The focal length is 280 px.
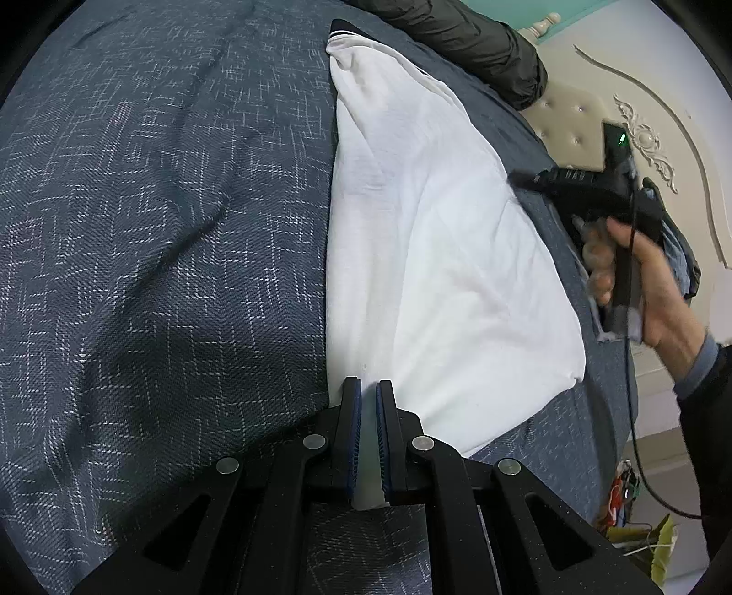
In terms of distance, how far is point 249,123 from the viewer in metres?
0.115

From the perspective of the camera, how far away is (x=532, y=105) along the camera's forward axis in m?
0.717

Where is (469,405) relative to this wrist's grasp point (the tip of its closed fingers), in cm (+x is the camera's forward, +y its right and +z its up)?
(1.0, 5.4, -1.6)

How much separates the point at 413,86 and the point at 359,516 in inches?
12.79

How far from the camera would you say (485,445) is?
0.146m

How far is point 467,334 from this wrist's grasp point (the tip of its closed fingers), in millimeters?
64

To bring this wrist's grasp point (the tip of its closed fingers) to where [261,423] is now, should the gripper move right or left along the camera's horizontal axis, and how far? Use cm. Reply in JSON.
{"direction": "left", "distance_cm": 3.8}

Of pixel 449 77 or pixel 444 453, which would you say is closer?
pixel 444 453

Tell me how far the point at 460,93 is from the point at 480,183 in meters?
0.436

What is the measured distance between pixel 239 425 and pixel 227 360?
0.93 inches

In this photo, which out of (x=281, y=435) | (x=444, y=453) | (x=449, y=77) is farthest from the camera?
(x=449, y=77)

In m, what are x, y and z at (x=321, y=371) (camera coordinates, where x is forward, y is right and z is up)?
(0.111, -0.019, -0.024)

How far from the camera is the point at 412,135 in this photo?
0.182 m

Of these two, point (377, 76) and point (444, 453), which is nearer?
point (444, 453)

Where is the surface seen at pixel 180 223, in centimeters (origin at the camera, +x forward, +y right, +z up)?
(8.3, -6.9, 3.3)

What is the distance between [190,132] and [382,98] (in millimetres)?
157

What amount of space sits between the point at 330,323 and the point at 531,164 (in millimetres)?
687

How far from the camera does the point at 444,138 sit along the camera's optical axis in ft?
0.682

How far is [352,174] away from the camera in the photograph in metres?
0.142

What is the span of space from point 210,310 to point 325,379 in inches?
2.08

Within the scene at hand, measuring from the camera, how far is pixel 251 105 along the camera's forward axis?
0.120 metres

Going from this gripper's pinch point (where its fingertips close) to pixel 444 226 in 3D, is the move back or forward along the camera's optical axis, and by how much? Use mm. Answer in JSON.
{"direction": "forward", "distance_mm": 38}

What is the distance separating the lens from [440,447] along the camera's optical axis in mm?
74

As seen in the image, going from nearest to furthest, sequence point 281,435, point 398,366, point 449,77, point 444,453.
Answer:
point 444,453 < point 281,435 < point 398,366 < point 449,77

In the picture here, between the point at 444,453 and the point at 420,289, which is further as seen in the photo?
the point at 420,289

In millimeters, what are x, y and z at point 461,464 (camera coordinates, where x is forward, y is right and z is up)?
(67, 25, -42)

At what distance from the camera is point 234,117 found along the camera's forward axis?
0.111 meters
